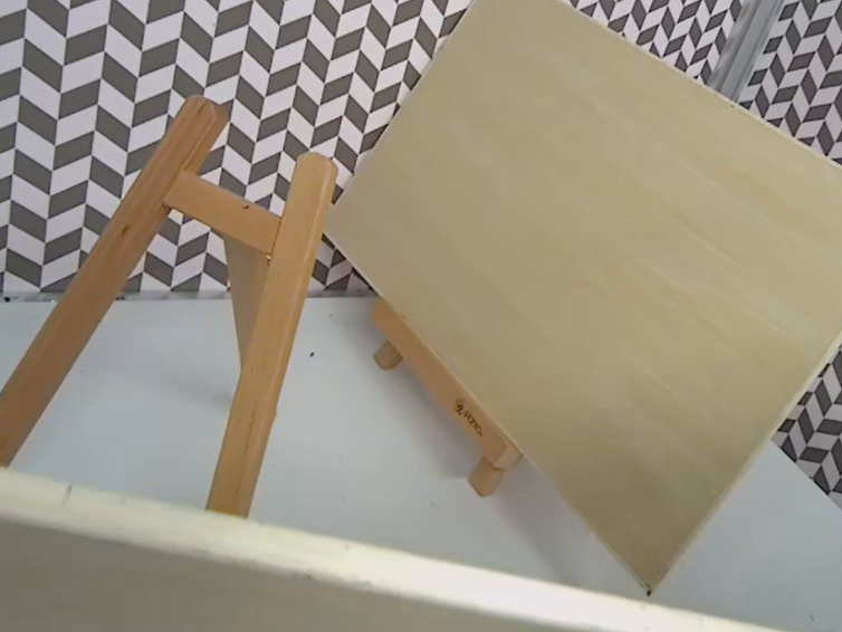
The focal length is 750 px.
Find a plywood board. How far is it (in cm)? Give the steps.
Position in the image: (621, 254)
Edge pixels: (397, 116), (790, 406)
Size in pixels = sqrt((790 - 397)**2 + (406 - 116)**2) = 488 px
Physical size ~ 34.5 cm
Depth = focal length * physical size / size in pixels = 750 * 34.5 / 488 = 53.0 cm
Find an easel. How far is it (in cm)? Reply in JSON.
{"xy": [271, 245], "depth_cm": 34.6}
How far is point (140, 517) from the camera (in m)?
0.135
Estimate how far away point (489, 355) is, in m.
0.511
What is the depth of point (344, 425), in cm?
60.1
